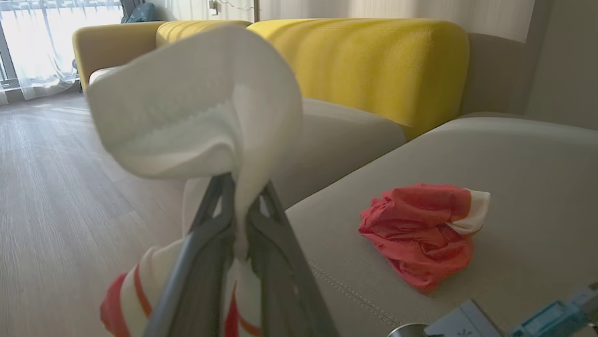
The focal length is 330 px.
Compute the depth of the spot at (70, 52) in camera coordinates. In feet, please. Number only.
9.8
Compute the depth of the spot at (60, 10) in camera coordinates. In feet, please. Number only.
9.2
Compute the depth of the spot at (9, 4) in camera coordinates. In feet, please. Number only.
8.2
